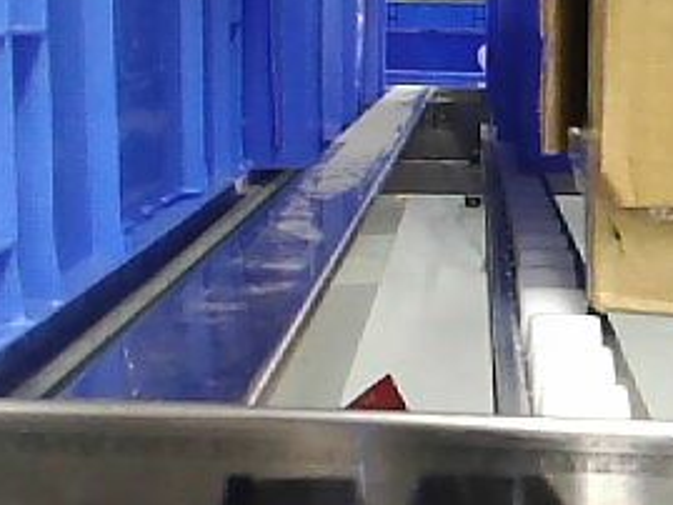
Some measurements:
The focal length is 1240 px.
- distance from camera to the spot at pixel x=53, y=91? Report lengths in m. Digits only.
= 0.36
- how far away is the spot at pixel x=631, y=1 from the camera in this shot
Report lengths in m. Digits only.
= 0.36
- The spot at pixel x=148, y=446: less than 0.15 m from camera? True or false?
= false
